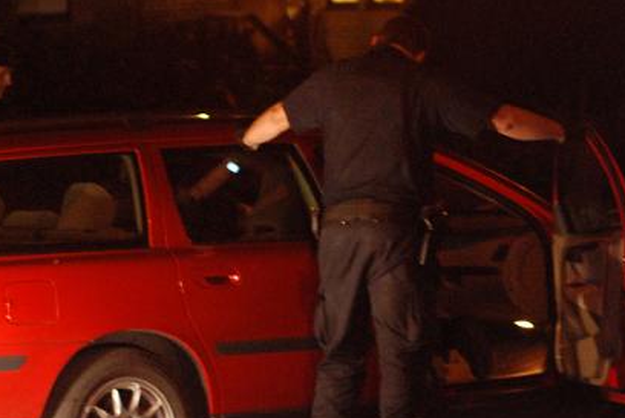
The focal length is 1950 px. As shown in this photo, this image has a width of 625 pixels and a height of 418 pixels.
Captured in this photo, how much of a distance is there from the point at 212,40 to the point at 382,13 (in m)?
6.00

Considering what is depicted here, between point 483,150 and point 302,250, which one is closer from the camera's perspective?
point 302,250

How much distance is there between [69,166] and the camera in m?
8.42

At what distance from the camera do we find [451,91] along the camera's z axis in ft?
25.8

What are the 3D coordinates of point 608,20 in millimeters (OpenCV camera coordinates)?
(2988, -1899, 19577)

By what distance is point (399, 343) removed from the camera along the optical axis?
25.8ft

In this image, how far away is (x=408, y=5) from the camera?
23040mm

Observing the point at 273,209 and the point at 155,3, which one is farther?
the point at 155,3

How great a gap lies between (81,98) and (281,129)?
7.81 meters

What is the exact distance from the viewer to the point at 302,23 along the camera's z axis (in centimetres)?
2890

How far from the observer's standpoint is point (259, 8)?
103 ft

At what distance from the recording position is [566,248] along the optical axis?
8.64m

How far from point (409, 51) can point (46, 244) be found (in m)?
1.72

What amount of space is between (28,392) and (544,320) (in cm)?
239

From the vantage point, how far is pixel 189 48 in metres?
23.8

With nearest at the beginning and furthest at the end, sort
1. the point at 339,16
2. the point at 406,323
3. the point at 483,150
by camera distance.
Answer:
the point at 406,323, the point at 483,150, the point at 339,16

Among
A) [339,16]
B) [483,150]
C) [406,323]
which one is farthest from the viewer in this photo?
[339,16]

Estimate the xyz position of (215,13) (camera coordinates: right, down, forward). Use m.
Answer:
(-1.54, -3.10, 30.84)

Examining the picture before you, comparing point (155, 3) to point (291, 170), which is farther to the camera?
point (155, 3)

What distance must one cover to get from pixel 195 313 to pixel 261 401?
19.1 inches

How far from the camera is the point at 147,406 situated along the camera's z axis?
8.15 m

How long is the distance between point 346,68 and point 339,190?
508 mm

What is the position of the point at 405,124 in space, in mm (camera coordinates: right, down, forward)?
(375, -340, 7875)
